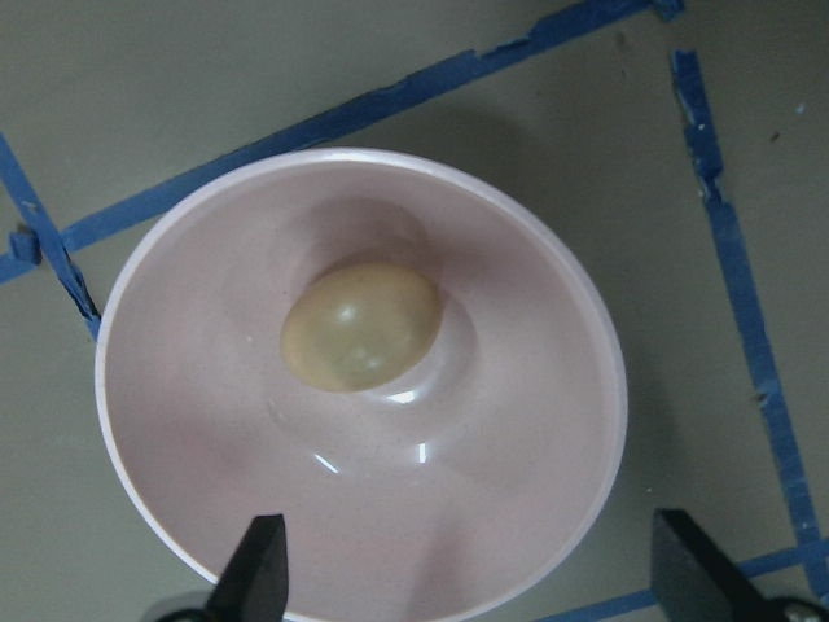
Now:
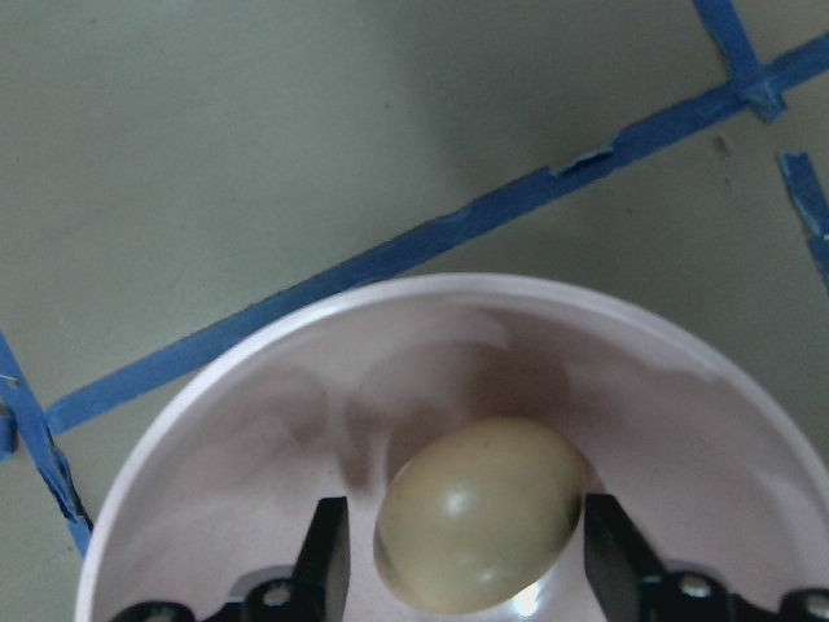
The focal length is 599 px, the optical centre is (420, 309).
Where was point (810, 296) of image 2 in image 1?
[679, 176]
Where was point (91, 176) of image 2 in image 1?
[83, 35]
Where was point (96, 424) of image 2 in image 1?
[102, 245]
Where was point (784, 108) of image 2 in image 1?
[681, 9]
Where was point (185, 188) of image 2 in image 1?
[164, 50]
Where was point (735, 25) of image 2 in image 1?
out of view
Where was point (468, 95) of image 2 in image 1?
out of view
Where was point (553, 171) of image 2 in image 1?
[478, 54]
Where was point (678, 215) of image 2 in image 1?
[579, 100]
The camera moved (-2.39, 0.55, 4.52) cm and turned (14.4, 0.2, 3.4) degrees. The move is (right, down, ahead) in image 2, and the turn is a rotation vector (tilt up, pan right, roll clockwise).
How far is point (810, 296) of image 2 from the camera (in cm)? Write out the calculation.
Same point in image 1: (679, 176)
Lens distortion: small
Without the rotation = (679, 176) rotated by (-14.4, -0.2, -3.4) degrees = (666, 314)
Disparity in x = 666 − 810 = -144 px
Pixels from centre = 666 − 420 = 246 px
Depth = (focal length × move right − pixels from centre × move ahead) ÷ disparity = (599 × (-2.39) − 246 × 4.52) ÷ (-144) = (-1431.61 − 1111.92) ÷ (-144) = -2543.53 ÷ (-144) = 17.7 cm
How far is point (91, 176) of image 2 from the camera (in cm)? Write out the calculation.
Same point in image 1: (83, 35)
Lens distortion: small
Without the rotation = (83, 35) rotated by (-14.4, -0.2, -3.4) degrees = (95, 219)
Disparity in y = 219 − 176 = 43 px
Pixels from centre = 219 − 309 = -90 px
Depth = (focal length × move down − pixels from centre × move ahead) ÷ disparity = (599 × 0.55 − (-90) × 4.52) ÷ 43 = (329.45 − (-406.8)) ÷ 43 = 736.25 ÷ 43 = 17.1 cm
